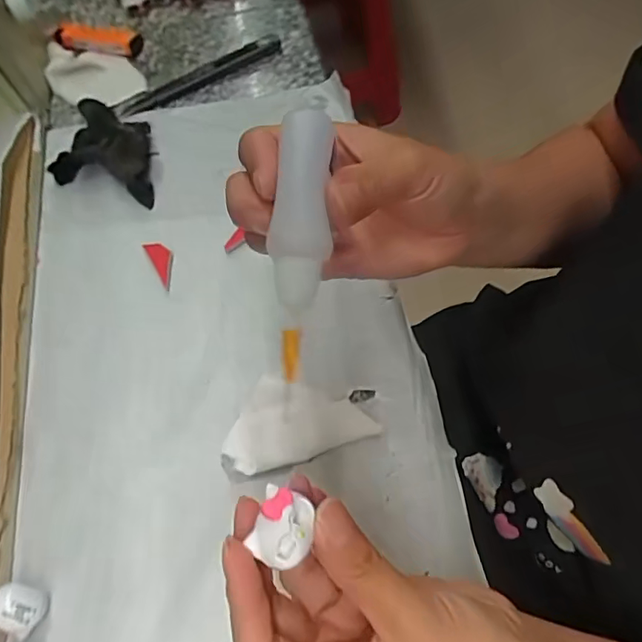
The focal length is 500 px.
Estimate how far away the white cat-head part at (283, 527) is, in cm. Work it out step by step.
Opposite edges: (299, 493), (268, 567)
Real span ≈ 2.8 cm
Span in the image = √((299 − 268)² + (567 − 493)²) = 80 px
Depth = focal length × real span ÷ span in the image = 500 × 2.8 ÷ 80 = 17.5 cm
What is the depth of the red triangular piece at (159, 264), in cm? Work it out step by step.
Opposite edges: (144, 244), (168, 290)
Real span ≈ 3.6 cm
Span in the image = √((168 − 144)² + (290 − 244)²) = 52 px
Depth = focal length × real span ÷ span in the image = 500 × 3.6 ÷ 52 = 34.6 cm
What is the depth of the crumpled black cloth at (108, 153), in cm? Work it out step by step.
Opposite edges: (47, 168), (154, 197)
Real span ≈ 8.1 cm
Span in the image = √((154 − 47)² + (197 − 168)²) = 111 px
Depth = focal length × real span ÷ span in the image = 500 × 8.1 ÷ 111 = 36.5 cm
